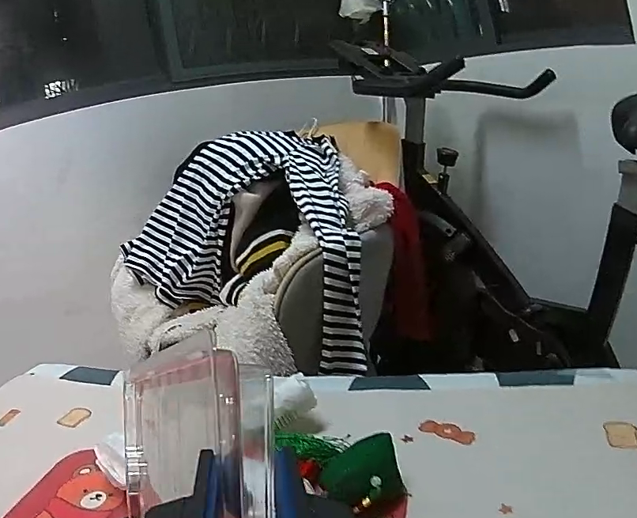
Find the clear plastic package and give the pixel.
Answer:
(198,440)

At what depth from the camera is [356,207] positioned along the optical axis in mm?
905

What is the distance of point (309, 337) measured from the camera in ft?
2.589

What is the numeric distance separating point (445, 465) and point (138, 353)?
0.768m

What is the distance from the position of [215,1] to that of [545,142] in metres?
1.128

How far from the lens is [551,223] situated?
120.7 centimetres

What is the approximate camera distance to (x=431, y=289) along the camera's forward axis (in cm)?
111.6

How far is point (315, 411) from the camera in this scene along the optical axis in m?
0.528

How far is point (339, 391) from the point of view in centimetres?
56.7

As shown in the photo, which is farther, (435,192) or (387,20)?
(387,20)

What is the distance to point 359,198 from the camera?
917mm

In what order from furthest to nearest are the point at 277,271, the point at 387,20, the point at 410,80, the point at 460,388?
the point at 387,20 > the point at 410,80 > the point at 277,271 > the point at 460,388

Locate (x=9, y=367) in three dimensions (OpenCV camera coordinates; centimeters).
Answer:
(-78.7, 25.4, 104.0)

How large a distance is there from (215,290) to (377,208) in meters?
0.367

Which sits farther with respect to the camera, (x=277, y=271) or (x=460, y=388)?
(x=277, y=271)

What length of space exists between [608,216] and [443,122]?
59.6cm

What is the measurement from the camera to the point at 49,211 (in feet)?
3.527

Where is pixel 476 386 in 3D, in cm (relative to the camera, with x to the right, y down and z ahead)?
(18.9, 14.1, 53.8)
